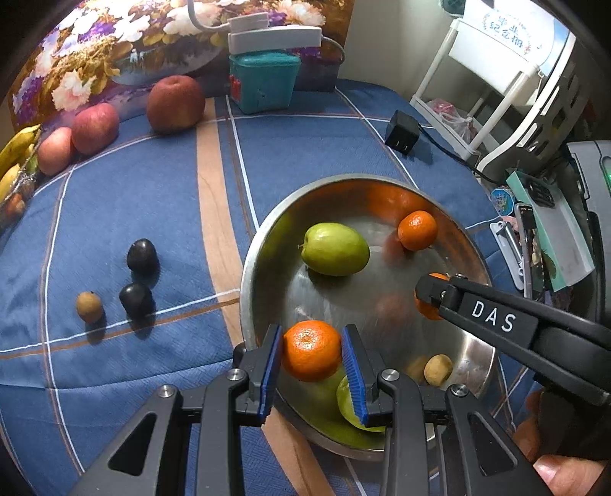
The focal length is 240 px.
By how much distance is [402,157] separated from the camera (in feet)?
0.93

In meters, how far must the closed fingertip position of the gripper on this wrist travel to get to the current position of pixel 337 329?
0.05

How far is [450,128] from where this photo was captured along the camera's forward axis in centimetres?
38.2

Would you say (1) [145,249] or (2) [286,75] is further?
(2) [286,75]

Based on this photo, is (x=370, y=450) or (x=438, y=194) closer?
(x=370, y=450)

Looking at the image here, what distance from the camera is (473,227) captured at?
264mm

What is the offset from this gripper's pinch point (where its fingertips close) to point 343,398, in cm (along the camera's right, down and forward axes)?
(2.2, 4.8, 0.0)

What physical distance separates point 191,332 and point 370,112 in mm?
404

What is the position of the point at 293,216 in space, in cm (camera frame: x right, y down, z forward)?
(-1.2, -3.9, 17.4)

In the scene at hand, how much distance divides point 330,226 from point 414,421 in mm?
138

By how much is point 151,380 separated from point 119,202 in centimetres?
17.1

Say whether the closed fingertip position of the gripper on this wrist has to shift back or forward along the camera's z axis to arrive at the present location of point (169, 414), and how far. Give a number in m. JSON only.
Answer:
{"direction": "back", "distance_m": 0.079}

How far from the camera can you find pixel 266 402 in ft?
0.23

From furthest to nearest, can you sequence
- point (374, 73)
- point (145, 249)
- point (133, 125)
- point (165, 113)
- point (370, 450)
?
point (374, 73) > point (133, 125) > point (165, 113) > point (145, 249) > point (370, 450)

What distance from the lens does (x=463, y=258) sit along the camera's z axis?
20.8cm

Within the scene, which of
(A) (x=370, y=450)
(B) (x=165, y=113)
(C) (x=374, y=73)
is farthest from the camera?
(C) (x=374, y=73)

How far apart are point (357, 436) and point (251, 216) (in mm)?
189

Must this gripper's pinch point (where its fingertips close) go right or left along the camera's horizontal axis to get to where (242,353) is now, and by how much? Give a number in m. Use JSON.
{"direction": "left", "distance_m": 0.041}

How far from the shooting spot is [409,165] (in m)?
0.28

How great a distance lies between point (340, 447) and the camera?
0.11m

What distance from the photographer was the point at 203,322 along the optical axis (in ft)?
0.50

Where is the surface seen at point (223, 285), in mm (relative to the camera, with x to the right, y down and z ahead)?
(-64, 13, 166)

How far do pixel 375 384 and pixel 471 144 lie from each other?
0.53 meters

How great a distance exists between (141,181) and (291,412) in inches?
9.76

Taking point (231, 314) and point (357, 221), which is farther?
point (357, 221)

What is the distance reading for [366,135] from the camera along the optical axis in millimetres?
286

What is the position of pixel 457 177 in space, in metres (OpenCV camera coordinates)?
(0.243, -0.150, 0.306)
